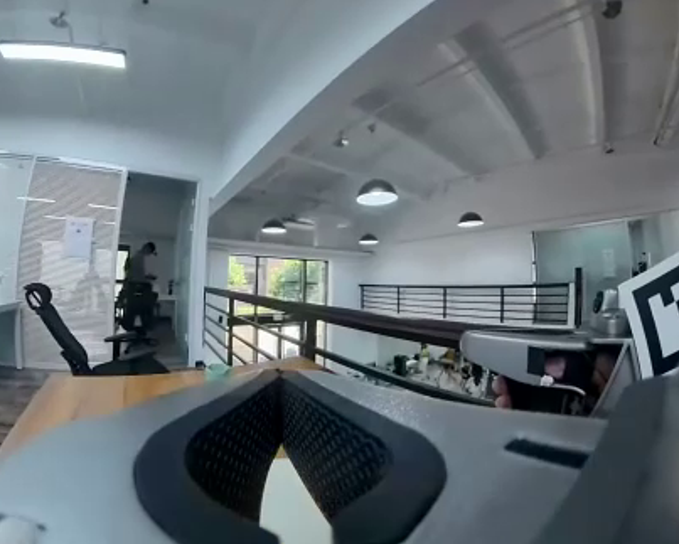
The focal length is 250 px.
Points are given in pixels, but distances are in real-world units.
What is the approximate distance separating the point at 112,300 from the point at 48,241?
976 millimetres

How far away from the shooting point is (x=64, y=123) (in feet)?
5.010

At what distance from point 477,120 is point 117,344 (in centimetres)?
549.1

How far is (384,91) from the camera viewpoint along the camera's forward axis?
3.030 m

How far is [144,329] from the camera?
2.823 metres

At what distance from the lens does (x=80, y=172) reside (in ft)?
5.713

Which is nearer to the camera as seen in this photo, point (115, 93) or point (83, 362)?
point (83, 362)

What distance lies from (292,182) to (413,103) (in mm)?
3264

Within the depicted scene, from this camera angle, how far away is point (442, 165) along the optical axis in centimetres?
518.3

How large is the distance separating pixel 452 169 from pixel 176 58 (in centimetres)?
550.8

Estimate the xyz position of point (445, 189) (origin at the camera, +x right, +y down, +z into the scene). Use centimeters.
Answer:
(281.5, -208.0, 639.0)

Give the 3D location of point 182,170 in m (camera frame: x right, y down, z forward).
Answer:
(-1.886, -1.243, 2.563)

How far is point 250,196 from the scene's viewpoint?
19.074 feet

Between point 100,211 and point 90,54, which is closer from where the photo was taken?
point 90,54

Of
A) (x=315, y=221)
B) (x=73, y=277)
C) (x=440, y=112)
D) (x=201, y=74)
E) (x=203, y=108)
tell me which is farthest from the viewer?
(x=315, y=221)

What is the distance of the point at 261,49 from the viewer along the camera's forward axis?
1.969 metres

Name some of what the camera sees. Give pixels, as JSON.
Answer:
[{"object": "book", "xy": [300, 538]}]

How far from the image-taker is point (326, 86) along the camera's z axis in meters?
1.168
